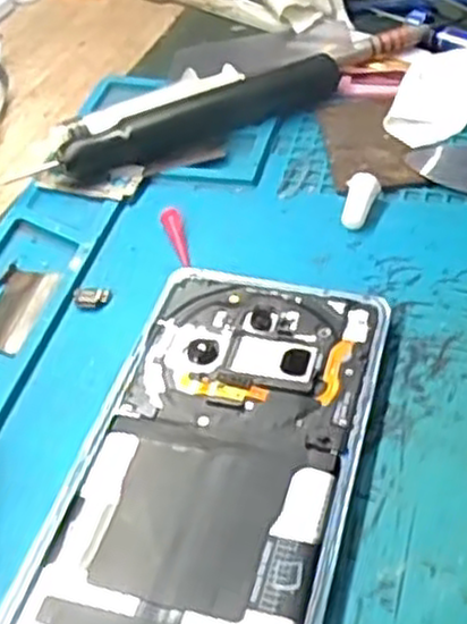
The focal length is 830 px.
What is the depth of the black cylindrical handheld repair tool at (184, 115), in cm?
34.2
